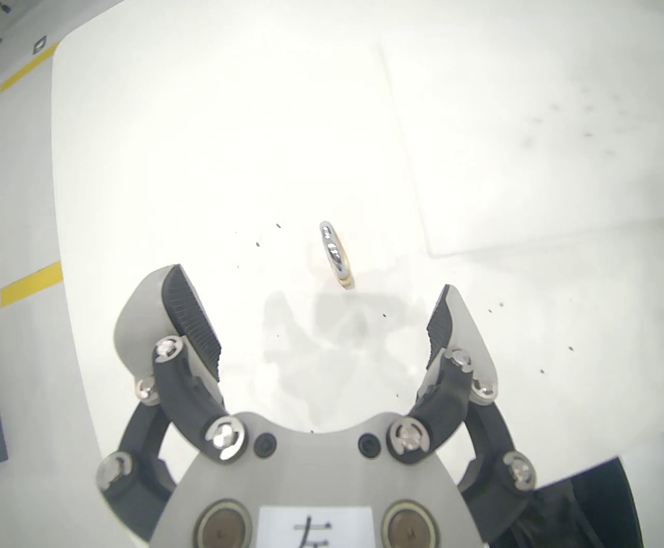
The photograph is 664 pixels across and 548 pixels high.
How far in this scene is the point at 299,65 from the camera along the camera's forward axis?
0.711 ft

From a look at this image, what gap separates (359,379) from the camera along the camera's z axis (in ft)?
0.648

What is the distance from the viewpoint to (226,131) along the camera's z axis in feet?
0.728

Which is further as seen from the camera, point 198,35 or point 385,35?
point 198,35

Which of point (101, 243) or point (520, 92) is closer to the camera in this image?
point (520, 92)

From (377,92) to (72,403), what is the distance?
41.8 centimetres

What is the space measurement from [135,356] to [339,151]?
19.9 centimetres

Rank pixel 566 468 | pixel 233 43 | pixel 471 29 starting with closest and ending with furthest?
pixel 566 468, pixel 471 29, pixel 233 43

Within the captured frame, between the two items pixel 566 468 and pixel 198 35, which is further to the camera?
pixel 198 35

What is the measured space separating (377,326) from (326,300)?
4.6 centimetres

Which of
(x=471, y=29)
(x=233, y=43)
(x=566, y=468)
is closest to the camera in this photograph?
(x=566, y=468)

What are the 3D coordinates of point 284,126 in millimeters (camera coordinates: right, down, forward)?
(-33, -130, 215)

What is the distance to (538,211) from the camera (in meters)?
0.184

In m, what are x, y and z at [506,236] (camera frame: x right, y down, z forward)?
(0.142, -0.030, 0.187)

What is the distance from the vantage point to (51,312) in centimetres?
24.0

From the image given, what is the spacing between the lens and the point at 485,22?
0.198 m

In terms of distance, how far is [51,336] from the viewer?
0.783ft

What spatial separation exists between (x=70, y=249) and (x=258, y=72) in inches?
10.00

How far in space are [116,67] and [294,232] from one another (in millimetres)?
275

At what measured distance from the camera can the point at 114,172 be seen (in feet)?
0.771

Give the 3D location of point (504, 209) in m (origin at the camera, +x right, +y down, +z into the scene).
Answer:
(0.142, -0.051, 0.188)

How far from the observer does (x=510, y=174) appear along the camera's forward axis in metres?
0.188

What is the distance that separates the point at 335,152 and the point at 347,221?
0.060 metres
